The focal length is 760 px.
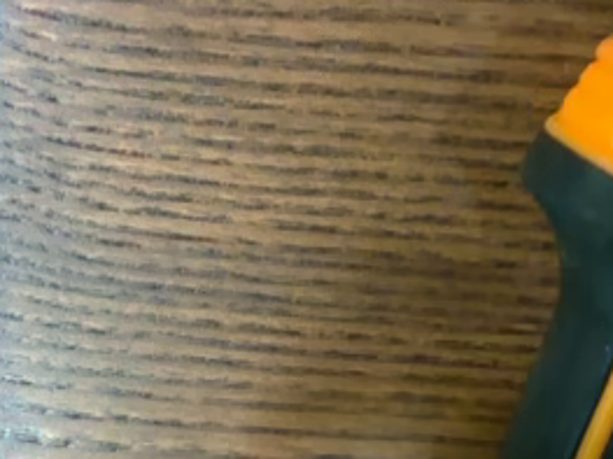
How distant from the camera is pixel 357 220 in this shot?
0.086m

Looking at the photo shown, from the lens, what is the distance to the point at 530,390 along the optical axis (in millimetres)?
73

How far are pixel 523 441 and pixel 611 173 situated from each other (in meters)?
0.029

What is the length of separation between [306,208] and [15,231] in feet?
0.107

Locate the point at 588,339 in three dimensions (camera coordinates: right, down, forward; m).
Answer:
(0.026, 0.010, 0.067)

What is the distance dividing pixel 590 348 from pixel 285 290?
0.120 feet

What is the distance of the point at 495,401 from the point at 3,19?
68 mm

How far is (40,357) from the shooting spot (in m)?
0.096

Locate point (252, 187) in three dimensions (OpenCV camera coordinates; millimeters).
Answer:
(-5, -5, 87)

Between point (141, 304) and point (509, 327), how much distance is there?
0.043 metres

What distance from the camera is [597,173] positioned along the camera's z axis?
62 mm

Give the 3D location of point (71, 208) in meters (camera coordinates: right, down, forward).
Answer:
(-0.025, -0.002, 0.090)

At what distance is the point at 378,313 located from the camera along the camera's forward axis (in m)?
0.089

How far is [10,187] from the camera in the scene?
0.296 ft

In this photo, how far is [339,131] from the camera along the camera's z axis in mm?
83

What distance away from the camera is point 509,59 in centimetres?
7.9

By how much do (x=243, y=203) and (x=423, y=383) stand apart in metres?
0.030

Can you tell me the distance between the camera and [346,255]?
0.286ft
